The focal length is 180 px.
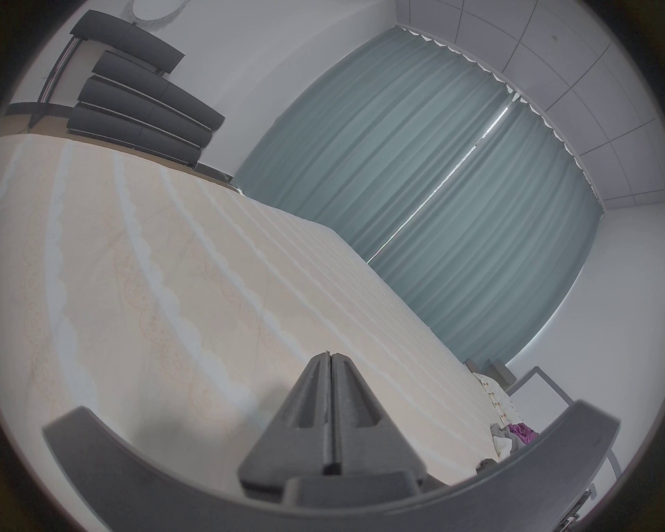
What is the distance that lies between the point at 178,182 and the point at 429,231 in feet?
4.84

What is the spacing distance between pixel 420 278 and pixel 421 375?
1152 mm

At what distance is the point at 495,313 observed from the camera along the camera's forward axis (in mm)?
1194

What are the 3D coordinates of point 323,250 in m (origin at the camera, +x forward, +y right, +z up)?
(0.541, -0.027, 0.047)

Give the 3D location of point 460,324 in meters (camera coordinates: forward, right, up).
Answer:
(1.293, 1.101, -0.501)

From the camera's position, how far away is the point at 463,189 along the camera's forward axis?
115.9cm

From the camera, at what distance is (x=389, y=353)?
30.5 cm

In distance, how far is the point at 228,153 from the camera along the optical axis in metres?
1.43

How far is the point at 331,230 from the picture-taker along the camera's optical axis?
1112mm

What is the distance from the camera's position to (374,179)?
1.36 m

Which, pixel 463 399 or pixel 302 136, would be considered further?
pixel 302 136

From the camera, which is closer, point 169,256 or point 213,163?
point 169,256

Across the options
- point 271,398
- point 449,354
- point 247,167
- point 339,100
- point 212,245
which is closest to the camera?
point 271,398

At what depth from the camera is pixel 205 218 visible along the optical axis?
0.689 feet

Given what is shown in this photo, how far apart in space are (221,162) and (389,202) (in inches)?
64.91

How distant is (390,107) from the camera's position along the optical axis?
1.22 metres

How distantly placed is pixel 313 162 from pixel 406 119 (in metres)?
0.92

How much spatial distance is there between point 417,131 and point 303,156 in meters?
1.03

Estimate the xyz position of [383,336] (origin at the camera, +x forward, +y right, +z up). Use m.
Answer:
(0.346, 0.104, -0.144)

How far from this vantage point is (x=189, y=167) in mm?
1236

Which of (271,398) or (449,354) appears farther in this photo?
(449,354)

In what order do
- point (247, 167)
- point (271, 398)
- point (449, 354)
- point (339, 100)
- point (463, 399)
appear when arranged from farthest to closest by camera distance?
point (247, 167), point (339, 100), point (449, 354), point (463, 399), point (271, 398)

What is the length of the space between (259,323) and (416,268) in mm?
1400
